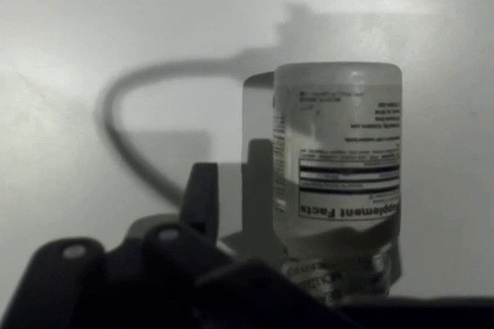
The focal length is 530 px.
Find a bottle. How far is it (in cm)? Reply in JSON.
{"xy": [338, 134], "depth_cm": 17.7}
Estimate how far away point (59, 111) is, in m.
0.21
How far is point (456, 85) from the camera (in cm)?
22.7
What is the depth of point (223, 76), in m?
0.22
